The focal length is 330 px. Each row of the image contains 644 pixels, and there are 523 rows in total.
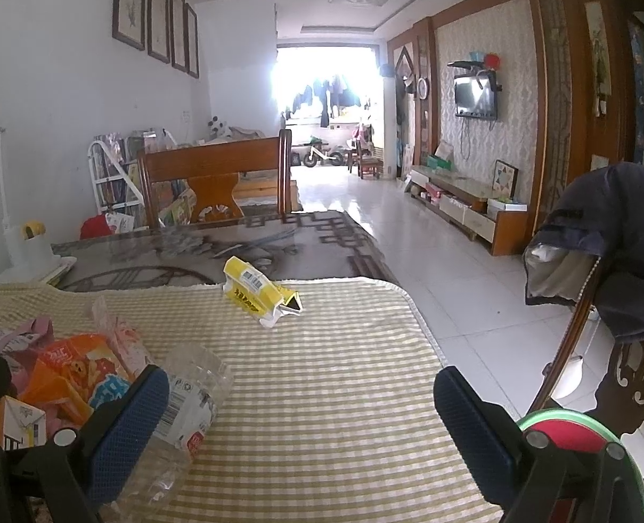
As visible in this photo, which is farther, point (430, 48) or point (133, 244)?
point (430, 48)

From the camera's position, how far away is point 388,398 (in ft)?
0.903

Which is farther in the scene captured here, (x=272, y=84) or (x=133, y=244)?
(x=272, y=84)

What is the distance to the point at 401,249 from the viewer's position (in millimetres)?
2510

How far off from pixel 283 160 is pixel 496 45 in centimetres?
283.5

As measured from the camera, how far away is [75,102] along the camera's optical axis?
83.9cm

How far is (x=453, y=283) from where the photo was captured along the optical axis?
2.007 m

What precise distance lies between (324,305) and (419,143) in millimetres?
4335

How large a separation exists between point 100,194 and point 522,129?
2935 mm

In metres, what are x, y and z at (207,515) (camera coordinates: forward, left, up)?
(0.168, 0.078, -0.178)

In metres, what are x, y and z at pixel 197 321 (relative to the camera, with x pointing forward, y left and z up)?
(0.389, 0.157, -0.076)

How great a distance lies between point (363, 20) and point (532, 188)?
3308mm

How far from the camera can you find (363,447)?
0.749ft

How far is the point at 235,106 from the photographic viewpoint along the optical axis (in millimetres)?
3309

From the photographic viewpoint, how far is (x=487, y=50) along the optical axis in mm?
2380

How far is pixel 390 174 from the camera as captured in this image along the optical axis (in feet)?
16.238

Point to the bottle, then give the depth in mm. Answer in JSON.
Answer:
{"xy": [189, 399], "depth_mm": 206}

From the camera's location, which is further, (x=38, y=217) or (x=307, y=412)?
(x=38, y=217)
